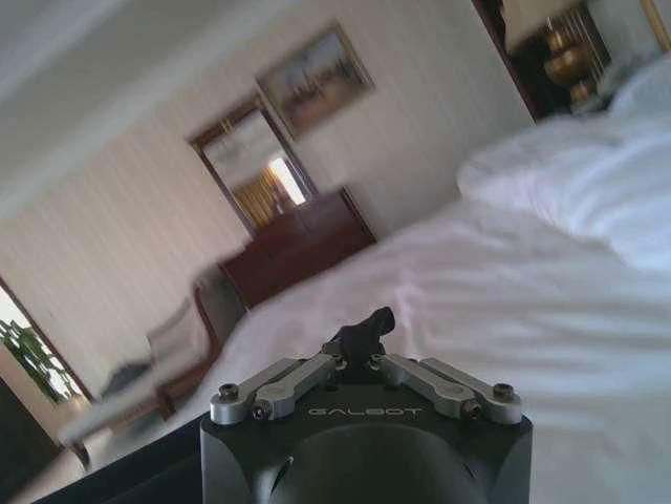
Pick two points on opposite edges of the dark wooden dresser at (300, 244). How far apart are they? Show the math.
True size: about 113.9 cm
Edge pixels: (232, 282), (358, 212)
Apparent size = sqrt((358 - 232)^2 + (282 - 212)^2) = 144 px
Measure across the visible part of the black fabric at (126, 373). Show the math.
True size: about 44.6 cm
Edge pixels: (100, 393), (143, 361)
Apparent size = sqrt((143 - 100)^2 + (393 - 361)^2) = 54 px
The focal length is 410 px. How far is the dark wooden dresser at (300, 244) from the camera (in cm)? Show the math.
Distance = focal length * true size / apparent size = 410 * 113.9 / 144 = 324.3 cm
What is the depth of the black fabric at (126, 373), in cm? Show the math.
Distance = focal length * true size / apparent size = 410 * 44.6 / 54 = 338.6 cm
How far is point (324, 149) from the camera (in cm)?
346.6
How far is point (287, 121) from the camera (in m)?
3.432
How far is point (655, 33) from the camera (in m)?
1.746
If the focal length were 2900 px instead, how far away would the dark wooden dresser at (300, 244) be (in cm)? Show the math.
Distance = focal length * true size / apparent size = 2900 * 113.9 / 144 = 2293.8 cm
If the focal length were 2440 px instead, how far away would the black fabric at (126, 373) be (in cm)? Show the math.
Distance = focal length * true size / apparent size = 2440 * 44.6 / 54 = 2015.3 cm
